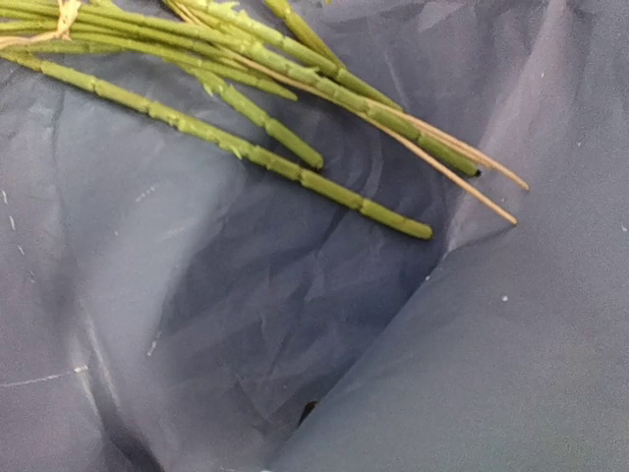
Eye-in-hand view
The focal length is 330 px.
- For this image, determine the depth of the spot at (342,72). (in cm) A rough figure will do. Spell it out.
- Eleven centimetres.
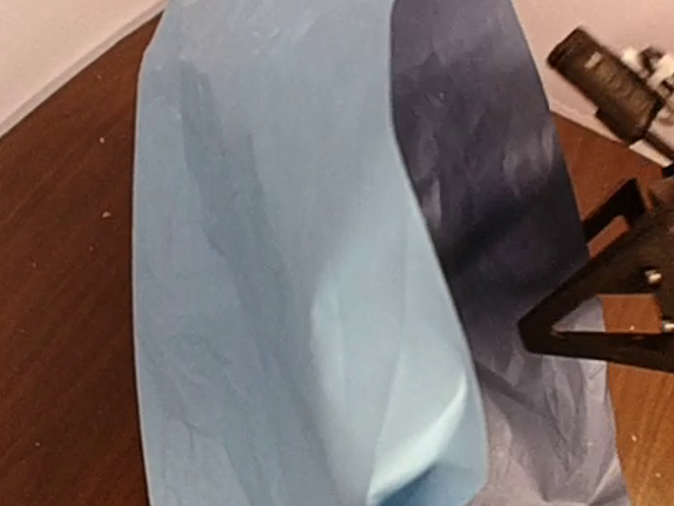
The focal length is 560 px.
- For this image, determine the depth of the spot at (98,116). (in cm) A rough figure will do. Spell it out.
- Forty-seven centimetres.
